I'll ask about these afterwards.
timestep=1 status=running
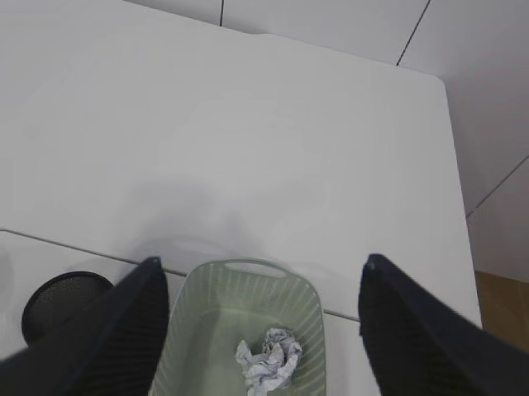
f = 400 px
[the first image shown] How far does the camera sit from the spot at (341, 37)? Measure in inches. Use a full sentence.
The camera depth at the spot at (341, 37) is 33.9in.
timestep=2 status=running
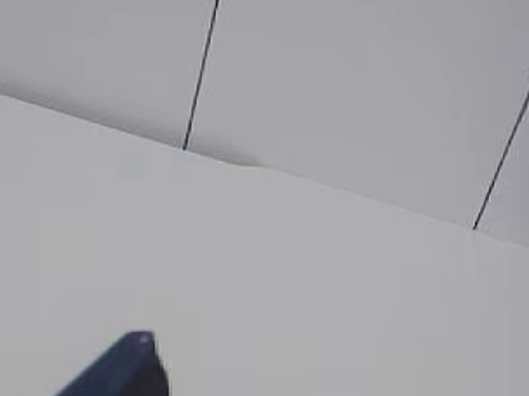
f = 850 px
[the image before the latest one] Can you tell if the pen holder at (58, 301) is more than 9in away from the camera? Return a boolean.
true
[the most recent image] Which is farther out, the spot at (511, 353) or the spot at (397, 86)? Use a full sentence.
Looking at the spot at (511, 353) and the spot at (397, 86), the one further back is the spot at (397, 86).
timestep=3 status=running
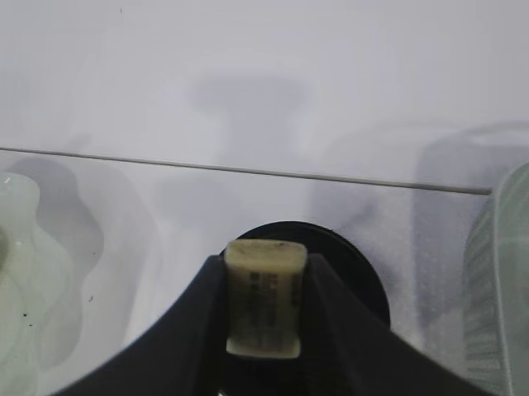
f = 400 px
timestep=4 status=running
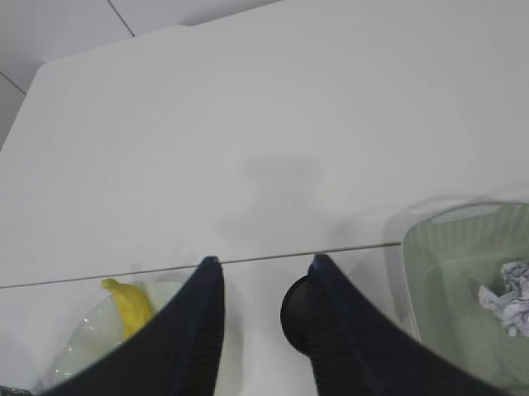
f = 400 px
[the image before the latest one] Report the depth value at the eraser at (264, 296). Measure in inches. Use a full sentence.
The eraser at (264, 296) has a depth from the camera of 4.3in.
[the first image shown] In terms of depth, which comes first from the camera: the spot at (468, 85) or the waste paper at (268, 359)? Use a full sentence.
Comparing how far the spot at (468, 85) and the waste paper at (268, 359) are from the camera, the nearer is the waste paper at (268, 359).
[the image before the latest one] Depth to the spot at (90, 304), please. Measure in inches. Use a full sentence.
From where the picture was taken, the spot at (90, 304) is about 11.6in away.
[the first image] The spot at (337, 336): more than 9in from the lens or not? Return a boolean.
true
